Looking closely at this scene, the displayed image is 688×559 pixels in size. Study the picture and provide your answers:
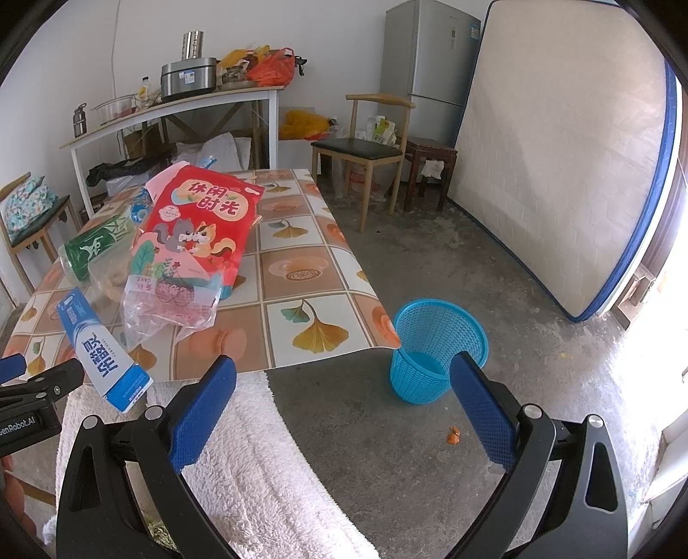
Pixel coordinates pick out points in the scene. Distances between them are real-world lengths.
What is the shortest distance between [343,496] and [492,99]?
2095 millimetres

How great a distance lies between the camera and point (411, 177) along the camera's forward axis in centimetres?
143.5

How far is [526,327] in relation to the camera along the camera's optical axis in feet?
2.948

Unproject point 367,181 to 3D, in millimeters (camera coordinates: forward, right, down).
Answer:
(1176, 126, -485)

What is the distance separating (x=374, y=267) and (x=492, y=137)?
47.35 inches

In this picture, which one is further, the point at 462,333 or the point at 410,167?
the point at 410,167

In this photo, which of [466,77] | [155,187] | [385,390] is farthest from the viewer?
[466,77]

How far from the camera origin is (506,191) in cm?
127.8

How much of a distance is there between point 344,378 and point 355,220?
0.954 meters

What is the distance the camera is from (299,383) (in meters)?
0.705

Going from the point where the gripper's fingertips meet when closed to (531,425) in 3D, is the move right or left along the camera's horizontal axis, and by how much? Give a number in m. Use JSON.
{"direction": "right", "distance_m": 0.056}

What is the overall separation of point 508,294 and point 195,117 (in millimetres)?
2557

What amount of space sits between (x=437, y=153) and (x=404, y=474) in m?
1.546

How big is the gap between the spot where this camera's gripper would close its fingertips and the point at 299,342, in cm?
11.5

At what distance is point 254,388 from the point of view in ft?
0.806

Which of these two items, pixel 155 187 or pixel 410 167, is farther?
pixel 410 167

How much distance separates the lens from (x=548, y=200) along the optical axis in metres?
1.006

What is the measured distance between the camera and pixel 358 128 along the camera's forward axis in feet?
6.996

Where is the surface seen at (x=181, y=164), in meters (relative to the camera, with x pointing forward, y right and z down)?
(0.343, -0.261, -0.195)

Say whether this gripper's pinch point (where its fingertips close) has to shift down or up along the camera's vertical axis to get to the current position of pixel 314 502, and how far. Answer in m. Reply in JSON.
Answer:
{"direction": "down", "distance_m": 0.147}

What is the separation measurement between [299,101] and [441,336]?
2.181 metres

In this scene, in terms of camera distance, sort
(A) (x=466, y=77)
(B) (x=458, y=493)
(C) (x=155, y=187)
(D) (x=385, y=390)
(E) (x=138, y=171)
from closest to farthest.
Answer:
(C) (x=155, y=187), (B) (x=458, y=493), (D) (x=385, y=390), (E) (x=138, y=171), (A) (x=466, y=77)

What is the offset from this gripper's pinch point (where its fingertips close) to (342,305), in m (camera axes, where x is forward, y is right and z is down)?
(0.147, 0.001, -0.014)

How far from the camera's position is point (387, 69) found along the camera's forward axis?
5.504ft

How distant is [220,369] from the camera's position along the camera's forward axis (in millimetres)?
95

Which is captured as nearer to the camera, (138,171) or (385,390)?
(385,390)

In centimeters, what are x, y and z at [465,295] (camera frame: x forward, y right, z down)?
(103.2, 52.5, 4.6)
